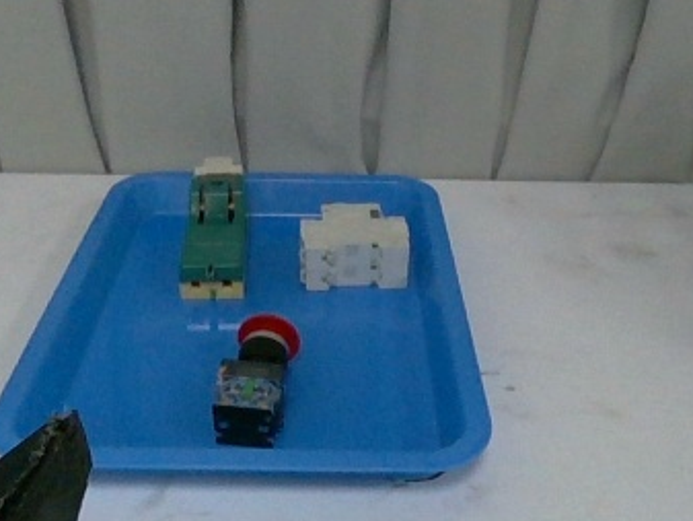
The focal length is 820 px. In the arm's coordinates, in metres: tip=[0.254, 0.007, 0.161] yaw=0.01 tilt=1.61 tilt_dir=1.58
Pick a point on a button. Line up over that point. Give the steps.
Button: pixel (253, 384)
Going straight down, the gripper lands: below the picture
Offset right in the picture ≈ -0.048 m
Offset up in the picture ≈ 0.292 m
Picture right, in the arm's axes = (cos(yaw), sin(yaw)) = (cos(0.01), sin(0.01)) = (1.000, 0.010)
Picture up, in the arm's axes = (-sin(yaw), cos(yaw)) = (-0.010, 1.000)
Move = offset right * picture right + offset up * picture up = -0.048 * (1.000, 0.010) + 0.292 * (-0.010, 1.000) = (-0.051, 0.292) m
New position = tip + move = (0.254, 0.007) + (-0.051, 0.292) = (0.203, 0.299) m
Distance to move = sqrt((-0.051)^2 + 0.292^2) = 0.296 m
Lined up already (within 0.02 m)? 0.296 >= 0.02, so no
